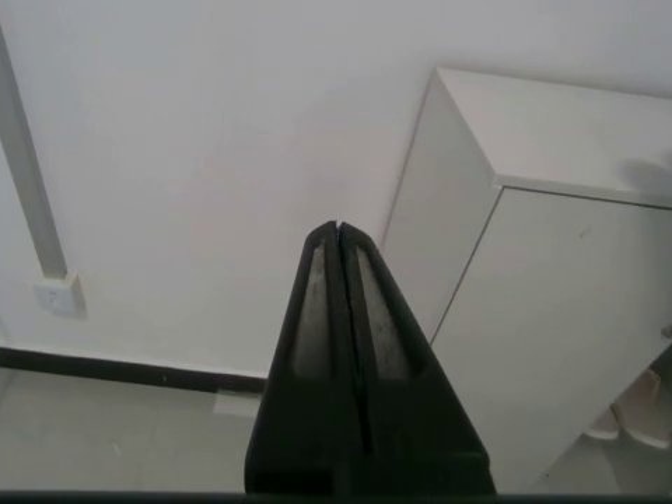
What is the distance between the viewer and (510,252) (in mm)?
376

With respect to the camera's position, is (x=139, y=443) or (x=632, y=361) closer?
(x=632, y=361)

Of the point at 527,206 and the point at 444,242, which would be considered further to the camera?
the point at 444,242

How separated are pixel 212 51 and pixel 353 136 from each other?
20.2 centimetres

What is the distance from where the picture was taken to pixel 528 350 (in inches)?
18.17

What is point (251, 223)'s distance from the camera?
2.239 ft

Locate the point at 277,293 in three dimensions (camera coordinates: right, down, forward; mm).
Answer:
(-102, 70, 774)

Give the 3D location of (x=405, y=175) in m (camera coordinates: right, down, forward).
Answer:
(0.087, -0.100, 0.605)

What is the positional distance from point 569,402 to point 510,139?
320 mm

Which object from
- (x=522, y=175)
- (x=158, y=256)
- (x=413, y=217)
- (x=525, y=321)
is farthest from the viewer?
(x=158, y=256)

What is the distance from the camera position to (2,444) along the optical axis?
79.4 centimetres

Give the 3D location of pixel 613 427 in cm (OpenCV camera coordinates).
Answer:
(38.4, 24.4, 65.9)

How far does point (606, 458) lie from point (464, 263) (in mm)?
685

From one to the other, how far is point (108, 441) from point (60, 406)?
0.129 m

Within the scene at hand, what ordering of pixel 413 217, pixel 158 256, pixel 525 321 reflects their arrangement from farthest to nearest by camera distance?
pixel 158 256 > pixel 413 217 > pixel 525 321

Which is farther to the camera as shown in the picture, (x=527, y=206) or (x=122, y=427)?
(x=122, y=427)

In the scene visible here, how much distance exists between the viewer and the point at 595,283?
40.6cm

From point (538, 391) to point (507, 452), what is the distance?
15.0cm

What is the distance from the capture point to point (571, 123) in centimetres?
44.6

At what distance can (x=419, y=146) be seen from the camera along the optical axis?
0.560 meters

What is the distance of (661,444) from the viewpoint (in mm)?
649

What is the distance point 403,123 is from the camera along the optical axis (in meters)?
0.592

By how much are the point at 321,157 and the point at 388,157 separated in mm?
90
